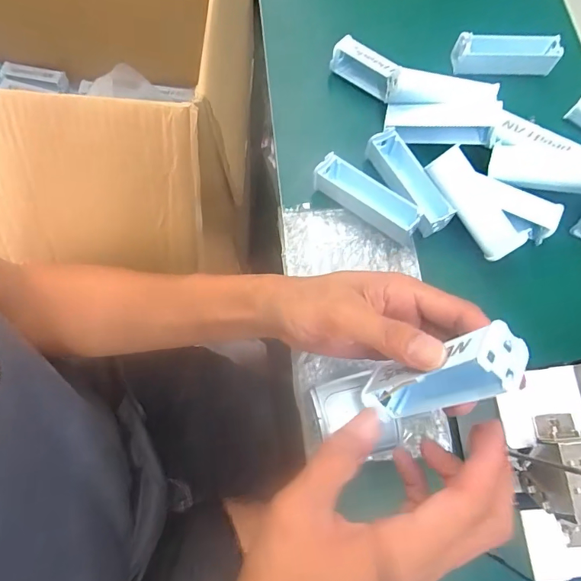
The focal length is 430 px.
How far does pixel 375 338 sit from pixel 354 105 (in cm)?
32.4

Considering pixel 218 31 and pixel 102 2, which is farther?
pixel 102 2

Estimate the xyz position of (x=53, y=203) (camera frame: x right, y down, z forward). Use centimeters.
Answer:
(-20.1, -7.4, 36.2)

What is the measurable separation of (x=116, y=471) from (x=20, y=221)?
0.23 metres

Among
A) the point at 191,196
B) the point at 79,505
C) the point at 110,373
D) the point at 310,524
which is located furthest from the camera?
the point at 110,373

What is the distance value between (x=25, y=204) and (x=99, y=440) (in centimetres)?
20.9

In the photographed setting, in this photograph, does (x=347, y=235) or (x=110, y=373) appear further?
(x=110, y=373)

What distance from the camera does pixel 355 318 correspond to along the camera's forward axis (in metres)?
0.25

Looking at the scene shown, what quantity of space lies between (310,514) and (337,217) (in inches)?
10.36

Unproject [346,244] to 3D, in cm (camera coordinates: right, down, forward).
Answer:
(5.1, -4.2, 39.0)

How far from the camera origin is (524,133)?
1.316 ft

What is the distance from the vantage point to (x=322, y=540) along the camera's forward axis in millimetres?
201

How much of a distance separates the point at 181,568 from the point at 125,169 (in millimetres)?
396

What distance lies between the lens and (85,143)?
1.053 feet

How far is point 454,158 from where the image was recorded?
14.36 inches

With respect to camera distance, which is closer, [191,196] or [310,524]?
[310,524]

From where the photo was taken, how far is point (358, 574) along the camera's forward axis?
7.71 inches

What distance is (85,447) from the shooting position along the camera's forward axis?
31.6 cm

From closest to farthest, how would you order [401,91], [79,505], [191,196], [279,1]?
[79,505] < [191,196] < [401,91] < [279,1]

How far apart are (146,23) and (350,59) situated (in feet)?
1.41

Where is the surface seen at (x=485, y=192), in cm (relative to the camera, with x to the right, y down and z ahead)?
(17.4, -8.8, 38.2)

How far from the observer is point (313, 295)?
276 mm

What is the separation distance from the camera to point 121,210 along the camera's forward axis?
36.4 centimetres
